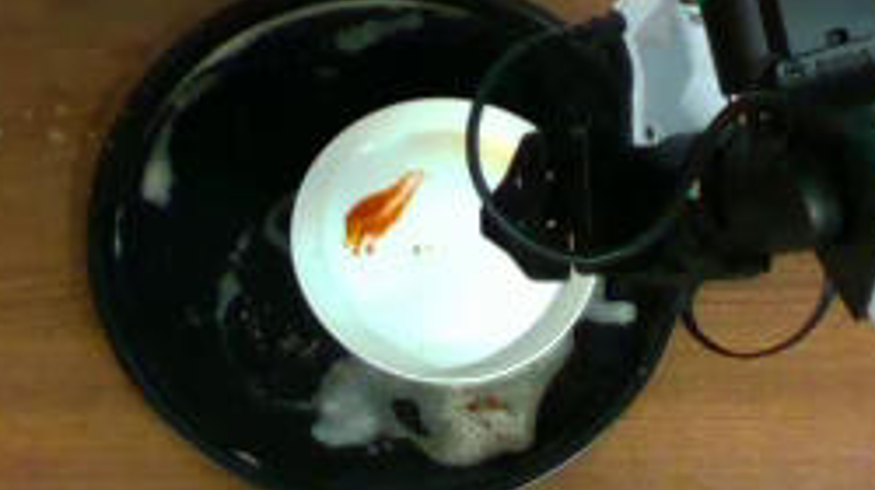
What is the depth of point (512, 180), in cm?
72.9
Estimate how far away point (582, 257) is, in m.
0.68
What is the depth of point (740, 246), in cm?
64.9
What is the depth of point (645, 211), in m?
0.68
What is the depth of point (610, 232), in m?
0.68
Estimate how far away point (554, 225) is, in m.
0.69
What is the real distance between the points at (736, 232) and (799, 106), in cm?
7.4
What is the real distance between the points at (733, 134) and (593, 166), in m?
0.06
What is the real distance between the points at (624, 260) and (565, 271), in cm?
2.9
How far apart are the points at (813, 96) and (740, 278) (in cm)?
15.3
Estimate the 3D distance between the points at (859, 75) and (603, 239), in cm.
13.4
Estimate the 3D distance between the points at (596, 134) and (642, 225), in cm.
4.4
